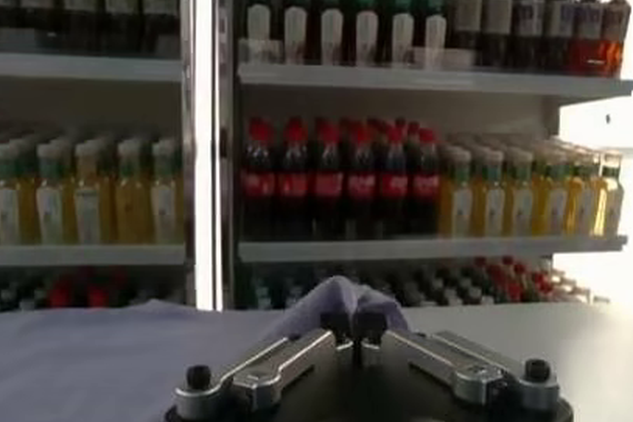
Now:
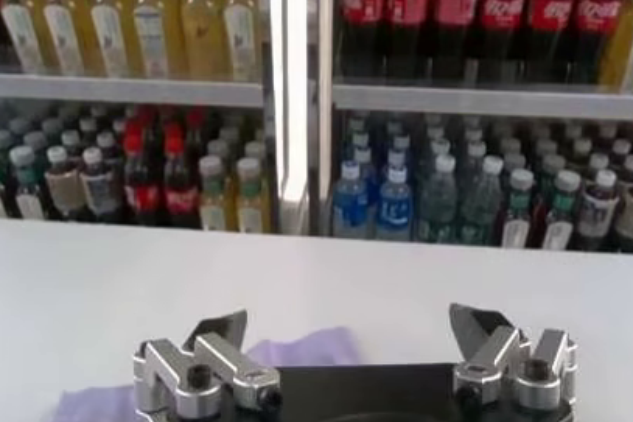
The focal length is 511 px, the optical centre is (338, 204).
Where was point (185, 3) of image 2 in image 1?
[119, 185]
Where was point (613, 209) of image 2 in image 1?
hidden
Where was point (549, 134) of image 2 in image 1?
[412, 277]
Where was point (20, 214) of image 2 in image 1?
out of view
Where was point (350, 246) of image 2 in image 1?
[269, 315]
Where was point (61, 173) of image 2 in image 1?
out of view
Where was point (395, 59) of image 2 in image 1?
[287, 222]
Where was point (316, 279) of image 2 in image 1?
[250, 331]
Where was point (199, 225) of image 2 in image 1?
hidden
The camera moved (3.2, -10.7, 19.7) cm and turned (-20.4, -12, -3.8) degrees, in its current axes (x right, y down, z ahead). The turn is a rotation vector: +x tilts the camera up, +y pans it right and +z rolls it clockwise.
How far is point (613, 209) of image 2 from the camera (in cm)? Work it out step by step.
Same point in image 1: hidden, so can't triangulate
Depth ~ 89.8 cm
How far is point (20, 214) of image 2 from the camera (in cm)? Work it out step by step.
Same point in image 1: out of view, so can't triangulate
Depth ~ 101.4 cm
